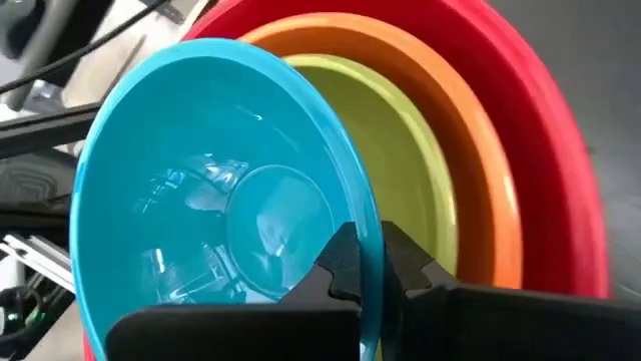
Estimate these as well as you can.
the point at column 173, row 166 camera distance - 6.7 inches.
the point at column 27, row 334 camera distance - 17.3 inches.
the point at column 250, row 127 camera distance - 6.0 inches.
the point at column 368, row 279 camera distance - 3.3 inches.
the point at column 538, row 284 camera distance - 4.3 inches.
the point at column 551, row 242 camera distance - 4.2 inches.
sensor-to-point at column 277, row 101 distance - 5.0 inches.
